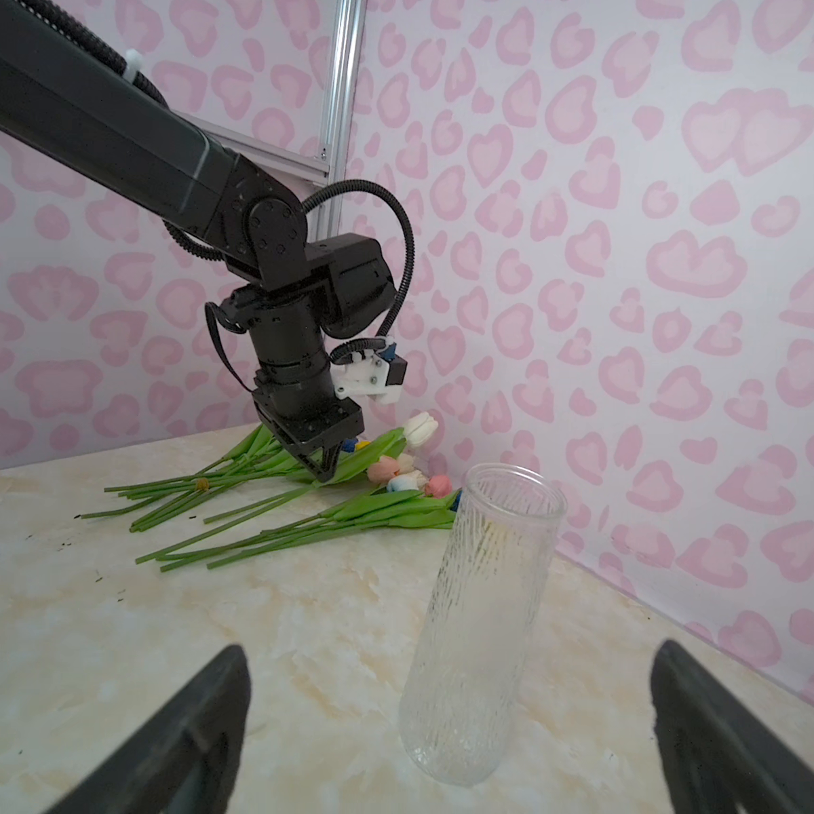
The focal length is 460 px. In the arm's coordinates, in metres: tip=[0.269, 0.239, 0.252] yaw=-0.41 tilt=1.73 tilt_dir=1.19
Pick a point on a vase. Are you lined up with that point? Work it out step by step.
Vase: at (481, 635)
Spot straight below the gripper: below the picture
Offset right in the picture ~ 0.051 m
Offset up in the picture ~ 0.159 m
Picture right, in the arm's axes = (cos(yaw), sin(yaw)) = (cos(-0.41), sin(-0.41)) = (0.917, -0.399)
Picture up, in the arm's axes = (-sin(yaw), cos(yaw)) = (0.399, 0.917)
Move = offset right * picture right + offset up * picture up = 0.051 * (0.917, -0.399) + 0.159 * (0.399, 0.917) = (0.110, 0.125) m
Goal = tip + move = (0.269, 0.239) + (0.110, 0.125) = (0.379, 0.364) m
Distance to move = sqrt(0.110**2 + 0.125**2) = 0.167 m
Lined up (within 0.02 m)? 0.167 >= 0.02, so no
